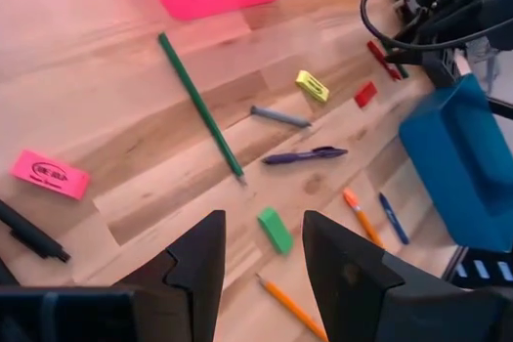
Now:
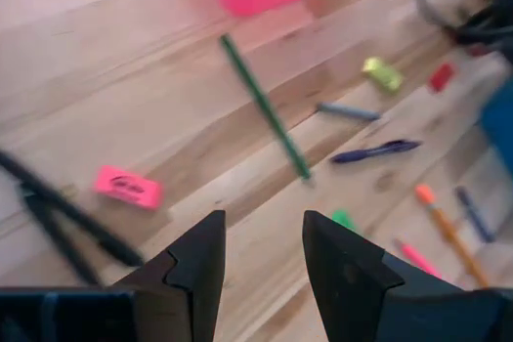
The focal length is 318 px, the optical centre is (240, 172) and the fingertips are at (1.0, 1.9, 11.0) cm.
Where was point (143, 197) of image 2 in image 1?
[66, 185]
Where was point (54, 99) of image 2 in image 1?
out of view
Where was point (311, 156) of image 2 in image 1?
[243, 156]
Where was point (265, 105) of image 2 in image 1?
[199, 104]
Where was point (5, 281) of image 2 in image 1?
out of view
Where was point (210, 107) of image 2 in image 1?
[143, 102]
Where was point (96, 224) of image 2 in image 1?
[10, 211]
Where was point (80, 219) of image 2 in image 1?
out of view
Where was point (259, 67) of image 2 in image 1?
[194, 69]
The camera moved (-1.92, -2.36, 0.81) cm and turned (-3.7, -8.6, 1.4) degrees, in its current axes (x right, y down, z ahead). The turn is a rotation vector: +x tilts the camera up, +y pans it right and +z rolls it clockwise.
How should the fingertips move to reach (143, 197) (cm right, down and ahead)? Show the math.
Match in image 1: (66, 185)
Lens distortion: small
With the camera's turn undone = (66, 185) rotated by (3.7, 8.6, -1.4) degrees = (124, 168)
Parallax in y = 168 − 197 = -29 px
Pixels from centre = 168 − 172 = -4 px
Depth = (focal length × move down − pixels from centre × move ahead) / parallax = (318 × (-2.36) − (-4) × 0.81) / (-29) = (-750.48 − (-3.24)) / (-29) = -747.24 / (-29) = 25.8 cm
Right of the camera = (x − centre x) × depth / focal length = (143 − 240) × 25.8 / 318 = -7.9 cm
Down from the camera = (y − centre y) × depth / focal length = (197 − 172) × 25.8 / 318 = 2.0 cm
Offset = (right, down, depth) − fingertips = (-7.9, 2.0, 25.8) − (1.0, 1.9, 11.0) = (-8.9, 0.1, 14.8) cm
Is that point where the fingertips would close? no
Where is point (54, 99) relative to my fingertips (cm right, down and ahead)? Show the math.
Match in image 1: out of view, so can't triangulate
Depth by eye ≈ 24.1 cm
Right of the camera ≈ -14.3 cm
Down from the camera ≈ -5.6 cm
Offset = (right, down, depth) − fingertips = (-14.3, -5.6, 24.1) − (1.0, 1.9, 11.0) = (-15.3, -7.5, 13.1) cm
Is that point where the fingertips would close? no
